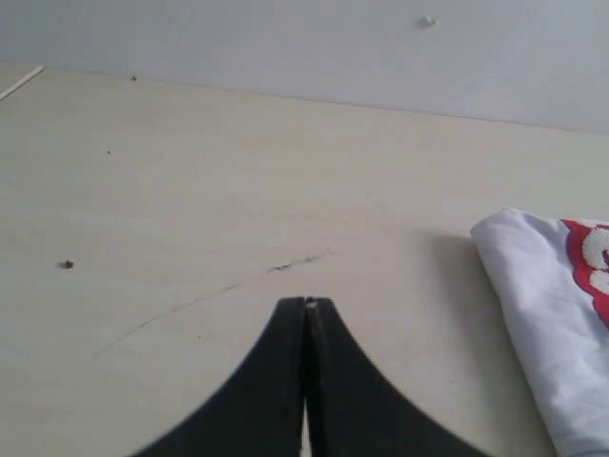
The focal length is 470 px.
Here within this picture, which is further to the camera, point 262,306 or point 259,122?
point 259,122

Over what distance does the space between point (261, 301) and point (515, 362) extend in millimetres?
186

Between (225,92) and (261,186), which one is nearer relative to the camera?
(261,186)

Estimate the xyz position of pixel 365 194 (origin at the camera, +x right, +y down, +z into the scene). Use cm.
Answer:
(6.5, -1.3, 48.6)

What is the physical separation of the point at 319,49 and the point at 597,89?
0.366 metres

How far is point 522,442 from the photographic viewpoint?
0.284 meters

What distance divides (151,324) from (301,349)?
10.33 inches

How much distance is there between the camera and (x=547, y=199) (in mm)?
515

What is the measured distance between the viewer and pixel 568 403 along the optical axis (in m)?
0.281

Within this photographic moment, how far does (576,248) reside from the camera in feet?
1.280

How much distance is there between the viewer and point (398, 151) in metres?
0.570

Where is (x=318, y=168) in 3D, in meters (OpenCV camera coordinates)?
(0.017, -0.043, 0.518)

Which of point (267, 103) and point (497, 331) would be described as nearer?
point (497, 331)

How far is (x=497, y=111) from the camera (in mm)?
654

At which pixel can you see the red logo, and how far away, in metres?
(590, 262), 0.383 metres

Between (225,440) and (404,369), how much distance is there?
11.00 inches

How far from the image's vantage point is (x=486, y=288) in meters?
0.390

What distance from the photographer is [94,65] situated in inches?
25.79
